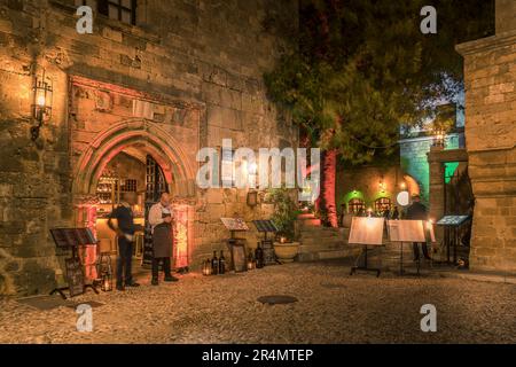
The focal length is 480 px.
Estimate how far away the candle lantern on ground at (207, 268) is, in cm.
961.7
